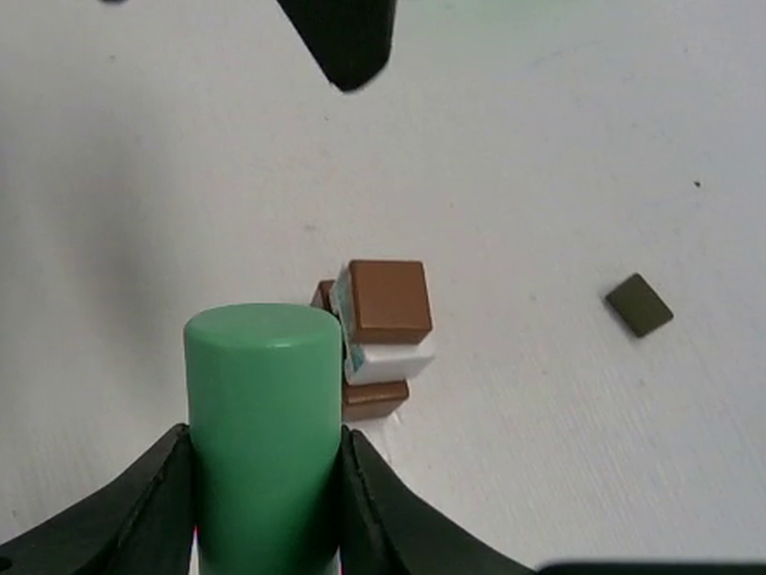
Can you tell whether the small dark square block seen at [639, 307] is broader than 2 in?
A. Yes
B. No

B

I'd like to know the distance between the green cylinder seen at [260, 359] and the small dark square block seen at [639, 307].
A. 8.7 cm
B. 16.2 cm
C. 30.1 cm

C

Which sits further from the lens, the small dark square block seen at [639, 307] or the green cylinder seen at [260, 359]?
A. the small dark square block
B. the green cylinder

A

